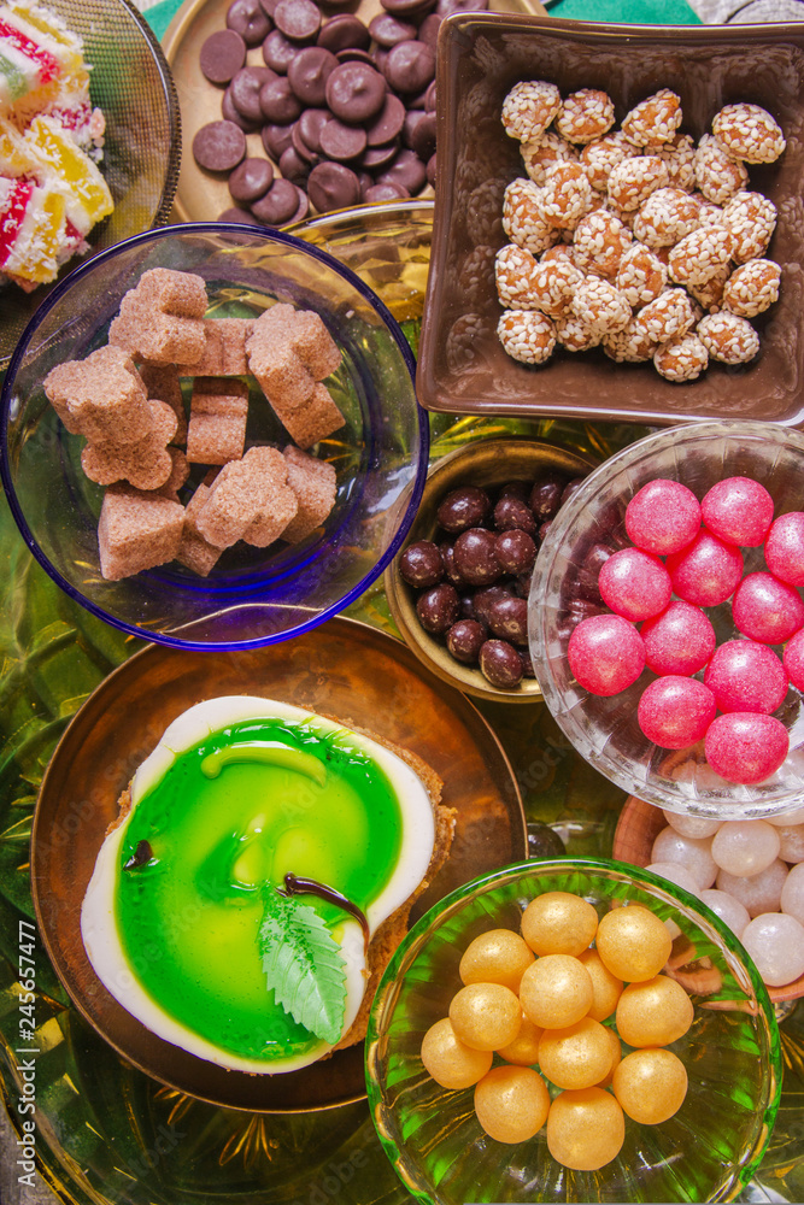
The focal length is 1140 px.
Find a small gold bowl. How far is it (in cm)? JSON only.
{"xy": [426, 527], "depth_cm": 39.4}
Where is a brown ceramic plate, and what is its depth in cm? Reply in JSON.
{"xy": [285, 676], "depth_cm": 40.2}
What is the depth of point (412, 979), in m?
0.35
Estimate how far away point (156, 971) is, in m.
0.37
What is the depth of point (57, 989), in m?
0.40
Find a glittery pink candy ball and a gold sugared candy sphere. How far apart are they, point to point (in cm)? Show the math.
Glittery pink candy ball: pixel (605, 654), depth ~ 33.4 cm
Gold sugared candy sphere: pixel (511, 1103), depth ~ 32.6 cm
Gap across the image ~ 13.1 cm
Depth gap = 33.4 - 32.6 = 0.8 cm
Distance = sqrt(gap across the image**2 + depth gap**2) = sqrt(13.1**2 + 0.8**2) = 13.1 cm
